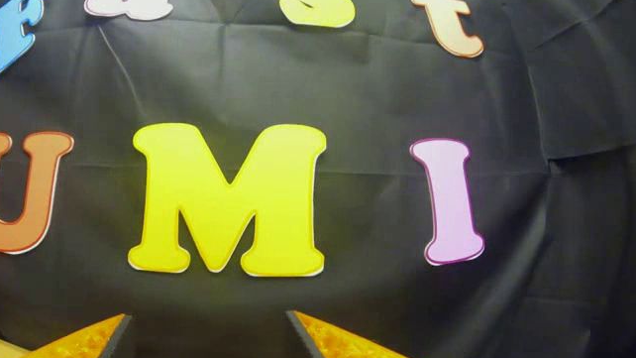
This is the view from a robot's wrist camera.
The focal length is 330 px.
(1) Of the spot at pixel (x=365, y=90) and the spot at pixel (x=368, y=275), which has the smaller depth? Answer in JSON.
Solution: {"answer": "spot at pixel (x=368, y=275)"}
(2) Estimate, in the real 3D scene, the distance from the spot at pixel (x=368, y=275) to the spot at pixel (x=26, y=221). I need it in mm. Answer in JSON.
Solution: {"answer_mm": 723}
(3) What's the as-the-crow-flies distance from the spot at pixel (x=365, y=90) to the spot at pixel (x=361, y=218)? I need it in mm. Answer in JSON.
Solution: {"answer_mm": 324}
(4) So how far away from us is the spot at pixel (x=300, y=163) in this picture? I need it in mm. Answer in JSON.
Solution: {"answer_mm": 617}
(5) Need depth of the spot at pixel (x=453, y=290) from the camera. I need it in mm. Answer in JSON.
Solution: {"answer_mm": 681}
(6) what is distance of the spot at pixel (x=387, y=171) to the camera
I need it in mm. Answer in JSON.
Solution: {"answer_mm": 670}
